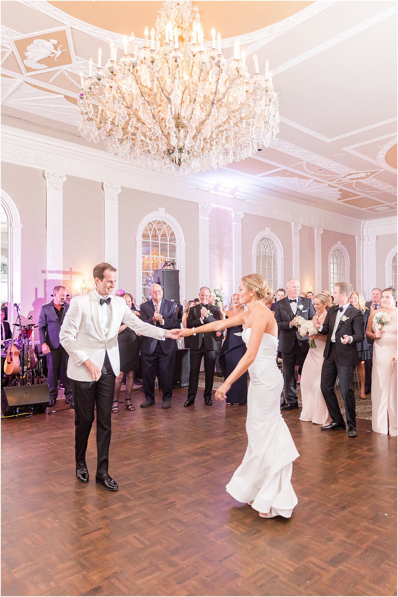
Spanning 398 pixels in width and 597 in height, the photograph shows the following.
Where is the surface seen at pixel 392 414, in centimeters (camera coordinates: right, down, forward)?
(234, 140, 503)

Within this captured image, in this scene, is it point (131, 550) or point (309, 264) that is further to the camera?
point (309, 264)

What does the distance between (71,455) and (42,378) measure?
3.83m

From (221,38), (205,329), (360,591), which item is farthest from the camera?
(221,38)

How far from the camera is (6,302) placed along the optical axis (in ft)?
25.4

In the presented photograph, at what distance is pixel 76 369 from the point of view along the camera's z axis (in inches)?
137

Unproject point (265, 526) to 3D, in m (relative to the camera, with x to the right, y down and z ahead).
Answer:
(0.47, 1.61, 2.94)

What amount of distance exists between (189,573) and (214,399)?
4.45 m

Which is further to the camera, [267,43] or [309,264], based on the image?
[309,264]

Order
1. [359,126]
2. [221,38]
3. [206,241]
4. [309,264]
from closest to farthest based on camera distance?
[221,38] → [359,126] → [206,241] → [309,264]

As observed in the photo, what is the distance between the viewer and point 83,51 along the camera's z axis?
5.57 metres

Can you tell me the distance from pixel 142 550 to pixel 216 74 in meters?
4.20

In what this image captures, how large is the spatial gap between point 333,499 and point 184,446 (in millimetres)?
1751

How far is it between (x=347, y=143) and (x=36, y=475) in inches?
325

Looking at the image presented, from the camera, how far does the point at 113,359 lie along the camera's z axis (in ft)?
11.9

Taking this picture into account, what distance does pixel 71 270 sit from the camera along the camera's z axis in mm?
8539

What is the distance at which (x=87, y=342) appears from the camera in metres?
3.50

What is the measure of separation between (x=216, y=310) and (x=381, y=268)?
12.3 m

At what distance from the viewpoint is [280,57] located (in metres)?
5.68

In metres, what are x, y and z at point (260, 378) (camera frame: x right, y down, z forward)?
(0.47, 0.61, 3.17)

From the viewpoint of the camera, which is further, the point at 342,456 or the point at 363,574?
the point at 342,456

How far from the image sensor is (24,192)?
8.01 m

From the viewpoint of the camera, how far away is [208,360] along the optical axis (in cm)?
664
